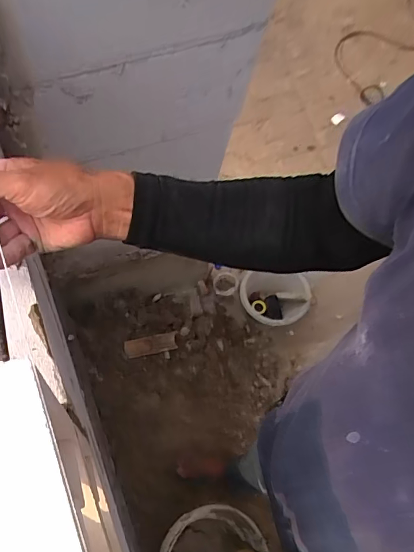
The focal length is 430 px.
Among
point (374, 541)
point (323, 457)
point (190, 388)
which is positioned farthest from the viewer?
point (190, 388)

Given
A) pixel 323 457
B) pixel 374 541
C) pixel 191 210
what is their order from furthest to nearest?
pixel 191 210 > pixel 323 457 > pixel 374 541

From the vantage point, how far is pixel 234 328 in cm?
165.1

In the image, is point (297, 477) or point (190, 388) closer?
point (297, 477)

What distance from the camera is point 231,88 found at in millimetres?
1016

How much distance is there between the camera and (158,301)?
1.546 metres

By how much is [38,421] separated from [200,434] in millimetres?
1258

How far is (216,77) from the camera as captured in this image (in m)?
0.966

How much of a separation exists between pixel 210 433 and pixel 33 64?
3.658 feet

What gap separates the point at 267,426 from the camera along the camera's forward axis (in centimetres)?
64.9

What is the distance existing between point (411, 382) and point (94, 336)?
1.169 metres

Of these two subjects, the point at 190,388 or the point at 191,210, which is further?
the point at 190,388

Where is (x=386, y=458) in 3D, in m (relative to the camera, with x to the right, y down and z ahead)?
(0.118, 0.127, 0.291)

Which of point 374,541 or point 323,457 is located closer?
point 374,541

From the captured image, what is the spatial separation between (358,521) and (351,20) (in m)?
2.183

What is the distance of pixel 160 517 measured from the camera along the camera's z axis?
1.095 m

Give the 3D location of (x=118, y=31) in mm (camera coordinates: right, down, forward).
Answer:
(-160, -374, 807)

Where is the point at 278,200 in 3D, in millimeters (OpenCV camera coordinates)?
(62, -61, 473)

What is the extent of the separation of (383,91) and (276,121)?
382mm

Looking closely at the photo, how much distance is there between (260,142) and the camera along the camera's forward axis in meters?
2.085

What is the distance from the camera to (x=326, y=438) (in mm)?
373

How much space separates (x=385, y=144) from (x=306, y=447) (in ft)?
0.844

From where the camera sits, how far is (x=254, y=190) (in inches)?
18.81
